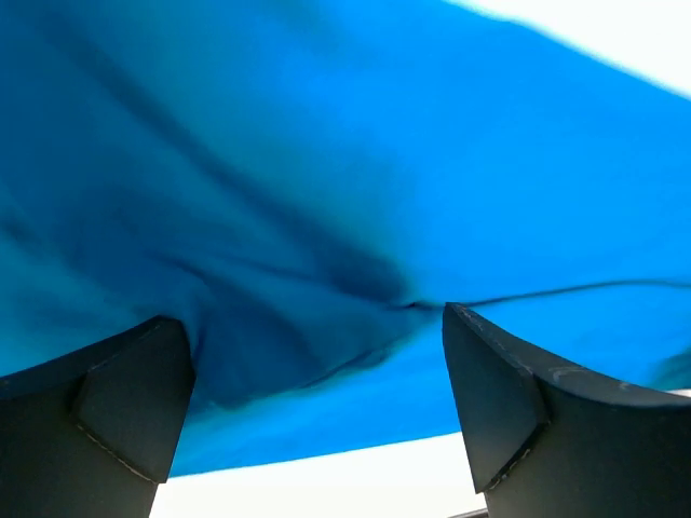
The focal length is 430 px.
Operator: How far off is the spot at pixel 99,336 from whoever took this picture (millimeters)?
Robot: Around 154 millimeters
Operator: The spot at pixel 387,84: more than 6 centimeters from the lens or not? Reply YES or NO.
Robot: YES
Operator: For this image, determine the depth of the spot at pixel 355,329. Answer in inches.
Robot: Around 7.5 inches
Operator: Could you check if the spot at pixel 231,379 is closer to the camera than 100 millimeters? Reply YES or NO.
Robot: NO
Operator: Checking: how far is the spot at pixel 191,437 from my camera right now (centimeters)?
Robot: Around 19.2 centimeters
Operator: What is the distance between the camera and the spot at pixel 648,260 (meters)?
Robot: Around 0.250 meters
